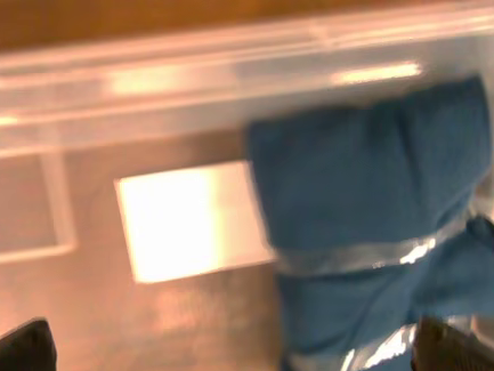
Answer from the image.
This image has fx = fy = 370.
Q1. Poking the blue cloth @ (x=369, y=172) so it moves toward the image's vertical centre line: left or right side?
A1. right

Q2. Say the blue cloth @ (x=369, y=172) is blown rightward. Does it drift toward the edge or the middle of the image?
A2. the edge

